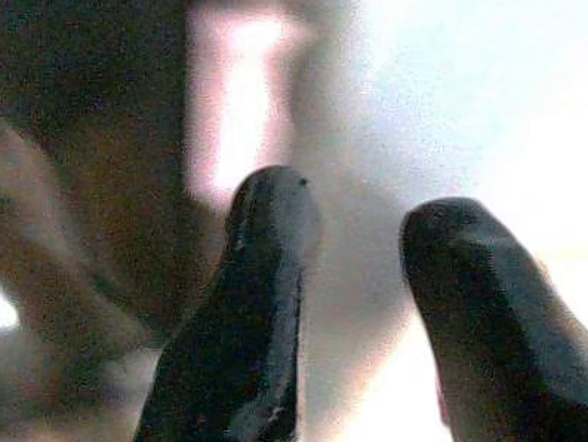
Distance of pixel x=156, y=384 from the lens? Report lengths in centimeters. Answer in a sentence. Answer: The depth of pixel x=156, y=384 is 6.1 centimeters.
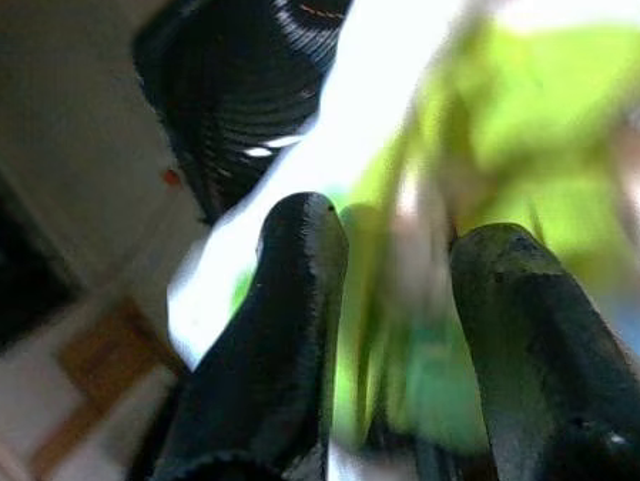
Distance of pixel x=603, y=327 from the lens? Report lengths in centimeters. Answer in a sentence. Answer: The depth of pixel x=603, y=327 is 6.6 centimeters.
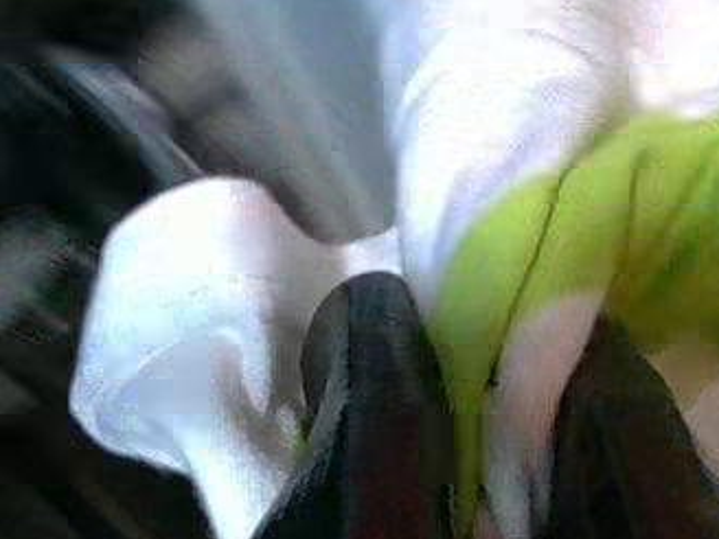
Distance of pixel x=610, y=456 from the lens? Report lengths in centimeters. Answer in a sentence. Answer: The depth of pixel x=610, y=456 is 6.4 centimeters.
